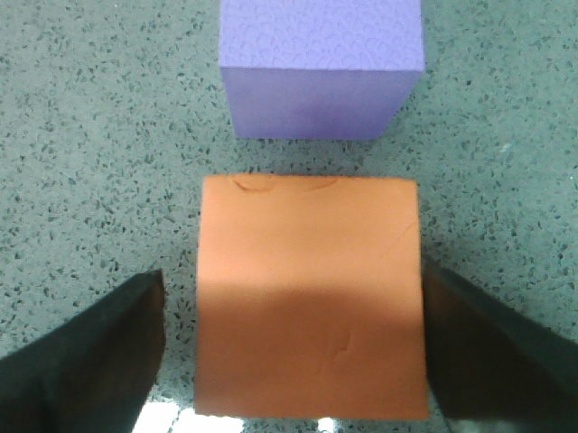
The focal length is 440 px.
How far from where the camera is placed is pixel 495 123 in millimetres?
193

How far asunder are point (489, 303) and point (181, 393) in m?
0.12

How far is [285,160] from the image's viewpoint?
18.6 cm

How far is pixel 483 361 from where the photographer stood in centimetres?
8.6

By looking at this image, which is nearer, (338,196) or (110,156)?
(338,196)

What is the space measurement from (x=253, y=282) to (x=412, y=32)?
8.7 cm

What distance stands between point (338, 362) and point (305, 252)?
0.095 ft

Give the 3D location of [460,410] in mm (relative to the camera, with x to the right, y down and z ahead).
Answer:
(36, 45, 95)

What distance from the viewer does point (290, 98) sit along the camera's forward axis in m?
0.15

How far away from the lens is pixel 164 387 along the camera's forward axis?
16.5 centimetres

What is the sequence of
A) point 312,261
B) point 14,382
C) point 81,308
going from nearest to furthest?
1. point 14,382
2. point 312,261
3. point 81,308

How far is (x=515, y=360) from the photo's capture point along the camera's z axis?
76 millimetres

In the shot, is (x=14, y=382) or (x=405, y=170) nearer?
(x=14, y=382)

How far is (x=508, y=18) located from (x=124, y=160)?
0.599 ft

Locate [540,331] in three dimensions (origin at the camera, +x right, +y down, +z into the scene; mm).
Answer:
(44, 24, 79)

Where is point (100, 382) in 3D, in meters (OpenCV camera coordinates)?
(-0.033, 0.033, 0.079)

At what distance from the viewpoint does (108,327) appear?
0.08 metres

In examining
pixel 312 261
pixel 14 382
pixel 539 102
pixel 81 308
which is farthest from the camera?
pixel 539 102

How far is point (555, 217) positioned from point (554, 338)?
12.6 centimetres

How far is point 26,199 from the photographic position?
0.18m

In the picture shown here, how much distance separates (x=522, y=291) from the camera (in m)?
0.18

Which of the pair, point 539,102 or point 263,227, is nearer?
point 263,227
